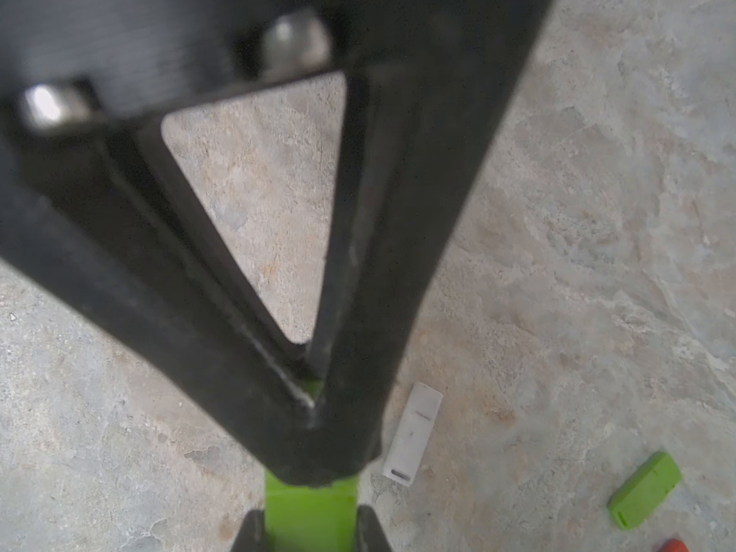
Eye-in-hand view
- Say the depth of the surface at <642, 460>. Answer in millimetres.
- It's about 318 millimetres away.
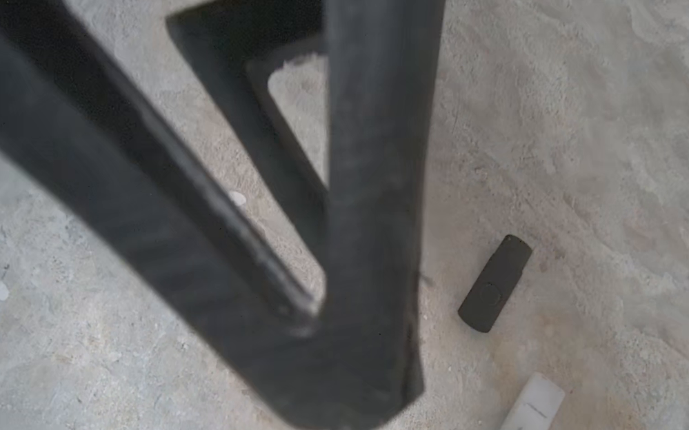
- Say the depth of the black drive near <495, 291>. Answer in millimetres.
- It's about 232 millimetres away.
